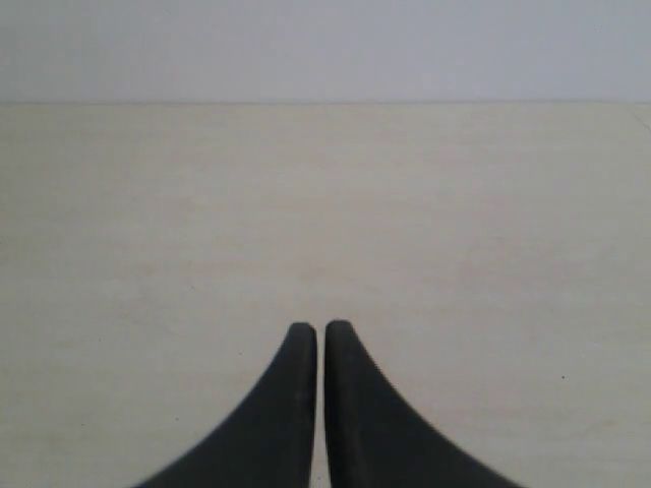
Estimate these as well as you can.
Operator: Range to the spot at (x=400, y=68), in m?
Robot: approximately 0.635 metres
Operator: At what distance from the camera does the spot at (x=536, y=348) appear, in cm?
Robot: approximately 33.5 centimetres
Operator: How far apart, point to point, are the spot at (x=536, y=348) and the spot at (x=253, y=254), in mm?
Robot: approximately 222 millimetres
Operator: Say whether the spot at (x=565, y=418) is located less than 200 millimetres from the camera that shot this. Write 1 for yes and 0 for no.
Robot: 0
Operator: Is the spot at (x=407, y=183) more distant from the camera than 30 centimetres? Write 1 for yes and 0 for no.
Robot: 1
